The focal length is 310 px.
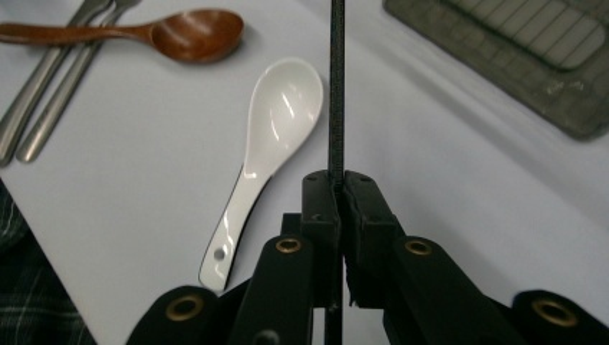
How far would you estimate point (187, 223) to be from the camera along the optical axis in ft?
0.583

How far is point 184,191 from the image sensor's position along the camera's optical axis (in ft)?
0.604

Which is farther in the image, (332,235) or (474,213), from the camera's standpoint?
(474,213)

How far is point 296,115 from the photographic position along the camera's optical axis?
0.174m

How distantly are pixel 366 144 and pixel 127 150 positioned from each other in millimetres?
150

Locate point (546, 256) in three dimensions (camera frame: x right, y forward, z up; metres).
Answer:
(0.116, 0.149, -0.040)

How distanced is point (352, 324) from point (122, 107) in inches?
7.73

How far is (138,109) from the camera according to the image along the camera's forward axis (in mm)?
207

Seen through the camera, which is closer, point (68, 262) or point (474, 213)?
point (474, 213)

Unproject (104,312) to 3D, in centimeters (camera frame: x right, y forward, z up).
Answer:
(-10.8, 16.8, -7.6)

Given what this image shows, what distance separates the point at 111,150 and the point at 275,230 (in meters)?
0.121

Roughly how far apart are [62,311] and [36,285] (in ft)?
0.097

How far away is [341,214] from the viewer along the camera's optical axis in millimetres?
93

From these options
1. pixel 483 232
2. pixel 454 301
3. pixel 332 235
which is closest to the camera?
pixel 454 301

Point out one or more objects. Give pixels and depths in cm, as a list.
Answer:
- white spoon [269,144]: 17.4 cm
- chopstick [335,86]: 10.3 cm

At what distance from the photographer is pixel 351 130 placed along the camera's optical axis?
0.600 feet

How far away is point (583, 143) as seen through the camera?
0.164m

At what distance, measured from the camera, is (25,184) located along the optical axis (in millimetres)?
200
